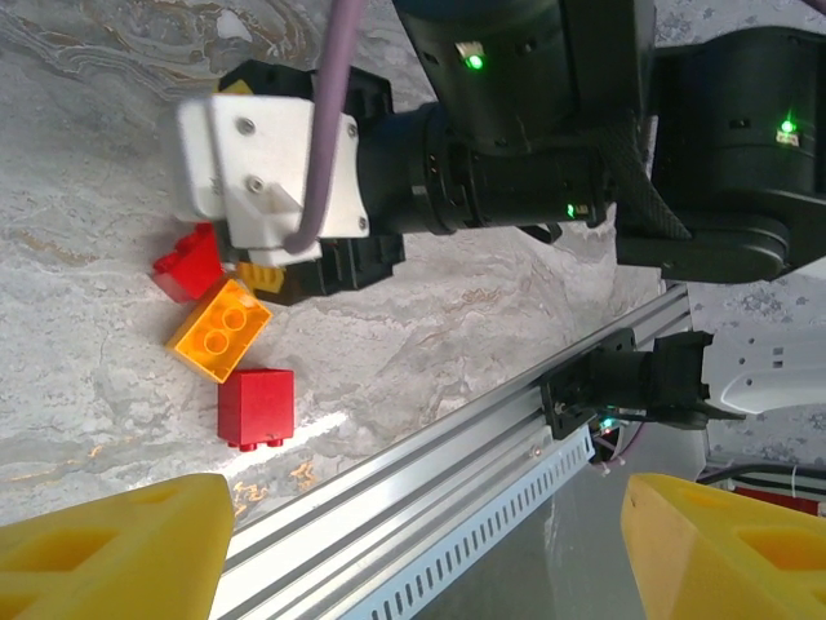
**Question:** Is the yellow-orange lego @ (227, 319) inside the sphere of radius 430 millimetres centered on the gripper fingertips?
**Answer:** yep

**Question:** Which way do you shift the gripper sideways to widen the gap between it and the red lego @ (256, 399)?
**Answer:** right

